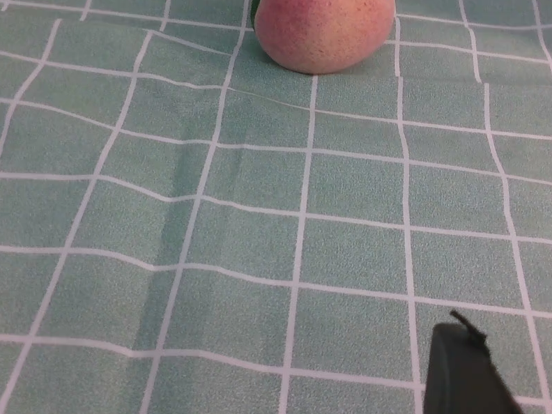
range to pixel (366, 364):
22.0 cm
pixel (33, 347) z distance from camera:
21.4 cm
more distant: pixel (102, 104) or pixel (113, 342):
pixel (102, 104)
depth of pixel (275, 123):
30.9 cm
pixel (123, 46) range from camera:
34.0 cm
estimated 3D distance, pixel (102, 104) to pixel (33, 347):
13.3 cm
